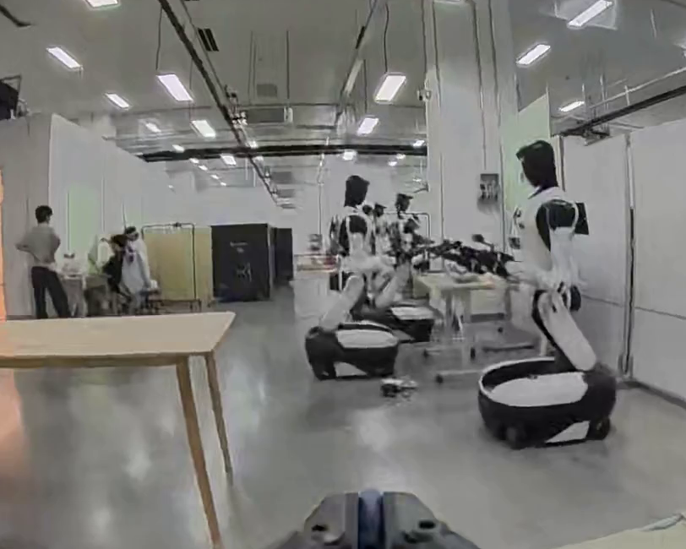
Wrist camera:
Input: Depth check: which is nearer the camera, point (45, 67) or point (49, 275)?
Output: point (49, 275)
Input: How far from the camera would you say point (612, 263) is? In metres, please.
Output: 3.12
Input: closest to cam between point (368, 0) and point (481, 423)?
Output: point (481, 423)
Input: So is point (421, 353) further from the camera than 2.9 meters, would you say? Yes or no?
Output: Yes.
Input: What's the depth of point (218, 160) in this frame? In metres, please.
Output: 7.38
Input: Work out how far point (45, 67) is from point (218, 160). In metres, please.
Output: 3.38
